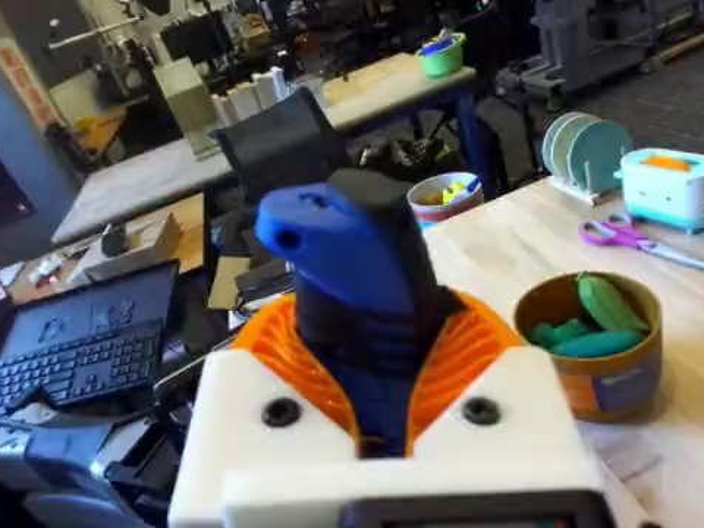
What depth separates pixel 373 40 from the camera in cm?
349.4

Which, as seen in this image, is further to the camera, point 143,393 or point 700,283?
point 143,393

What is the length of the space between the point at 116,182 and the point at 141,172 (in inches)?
3.71

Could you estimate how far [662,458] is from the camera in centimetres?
47.2

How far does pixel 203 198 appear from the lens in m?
1.679

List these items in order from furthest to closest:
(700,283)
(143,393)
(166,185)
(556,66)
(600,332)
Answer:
(556,66) > (166,185) > (143,393) > (700,283) > (600,332)

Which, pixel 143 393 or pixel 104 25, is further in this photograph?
pixel 104 25

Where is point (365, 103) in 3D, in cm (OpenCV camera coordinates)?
(4.8, -54.3, 180.3)

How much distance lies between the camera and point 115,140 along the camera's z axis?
305.8 cm

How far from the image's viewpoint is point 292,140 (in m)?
1.526

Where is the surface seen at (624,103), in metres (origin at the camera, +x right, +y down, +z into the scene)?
(1.581, -0.935, 3.045)

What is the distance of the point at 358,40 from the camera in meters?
3.465

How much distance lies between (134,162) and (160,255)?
912 mm

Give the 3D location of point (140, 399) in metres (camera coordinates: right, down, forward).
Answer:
(-0.308, 0.198, 0.798)

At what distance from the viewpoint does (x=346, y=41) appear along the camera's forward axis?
135.49 inches

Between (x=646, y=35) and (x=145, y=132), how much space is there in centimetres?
321.2

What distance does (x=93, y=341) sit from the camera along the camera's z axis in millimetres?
913

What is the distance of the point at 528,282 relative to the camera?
0.726 meters

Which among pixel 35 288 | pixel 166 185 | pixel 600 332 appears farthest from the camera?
pixel 166 185

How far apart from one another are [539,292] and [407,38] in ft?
10.581

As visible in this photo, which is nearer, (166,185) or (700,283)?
(700,283)

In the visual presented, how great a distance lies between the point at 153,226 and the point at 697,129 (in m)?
2.529

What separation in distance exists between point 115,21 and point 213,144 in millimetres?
1974
